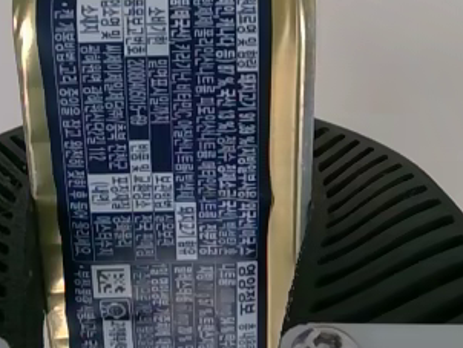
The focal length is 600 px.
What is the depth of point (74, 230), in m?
0.097
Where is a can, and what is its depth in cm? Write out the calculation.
Location: (166, 57)
Edges: (31, 181), (311, 159)
Span in pixels = sqrt((311 - 31)^2 + (181 - 159)^2) = 281 px
Physical span ≈ 4.5 cm
Depth = focal length * physical span / span in pixels = 600 * 4.5 / 281 = 9.6 cm
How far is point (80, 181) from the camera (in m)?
0.095
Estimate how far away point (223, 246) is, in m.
0.098
